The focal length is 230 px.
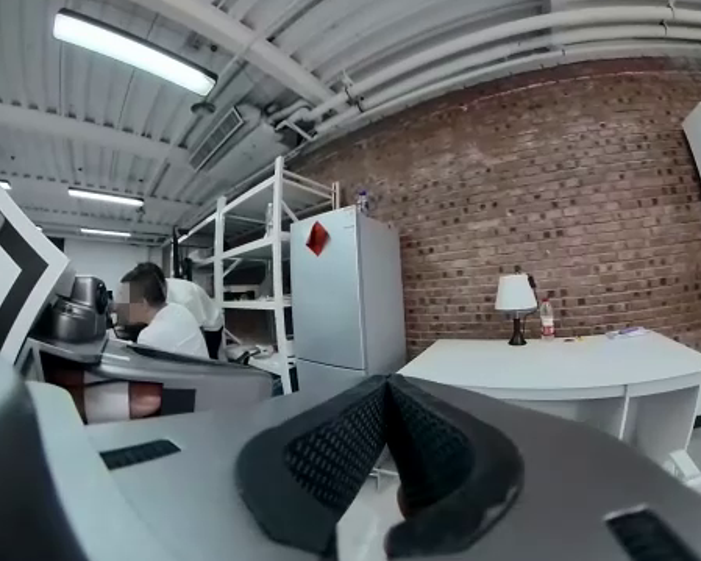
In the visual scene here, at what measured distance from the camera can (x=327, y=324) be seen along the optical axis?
4.118ft

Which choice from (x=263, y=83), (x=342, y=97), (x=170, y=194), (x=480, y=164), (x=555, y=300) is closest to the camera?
(x=555, y=300)

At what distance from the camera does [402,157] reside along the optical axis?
5.240 ft

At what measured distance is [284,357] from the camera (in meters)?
1.43

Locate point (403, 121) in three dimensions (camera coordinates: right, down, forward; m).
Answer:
(0.387, -1.253, 1.581)

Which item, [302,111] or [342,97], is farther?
[302,111]

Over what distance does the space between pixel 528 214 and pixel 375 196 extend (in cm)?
110.0

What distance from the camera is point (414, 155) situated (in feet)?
5.03

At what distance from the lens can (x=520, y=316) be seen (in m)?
0.99

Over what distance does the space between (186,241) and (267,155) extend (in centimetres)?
169.4

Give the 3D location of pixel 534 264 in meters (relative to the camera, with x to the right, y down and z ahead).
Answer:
(1.038, -0.071, 1.094)

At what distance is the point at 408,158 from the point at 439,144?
0.832 ft

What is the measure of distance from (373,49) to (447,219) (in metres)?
1.45

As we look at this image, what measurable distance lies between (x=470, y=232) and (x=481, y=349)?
0.72 metres

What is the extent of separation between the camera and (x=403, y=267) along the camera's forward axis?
1615 mm

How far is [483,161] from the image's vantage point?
123.9 centimetres

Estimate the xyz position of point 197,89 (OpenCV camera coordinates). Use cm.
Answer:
(-113.8, -128.8, 124.9)

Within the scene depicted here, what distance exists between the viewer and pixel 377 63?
56.95 inches

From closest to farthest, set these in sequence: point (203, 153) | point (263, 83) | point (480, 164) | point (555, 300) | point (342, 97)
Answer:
point (555, 300) < point (480, 164) < point (342, 97) < point (263, 83) < point (203, 153)

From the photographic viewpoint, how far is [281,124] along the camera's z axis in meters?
1.83

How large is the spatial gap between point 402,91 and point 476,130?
1.982 feet

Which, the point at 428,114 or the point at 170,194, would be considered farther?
the point at 170,194
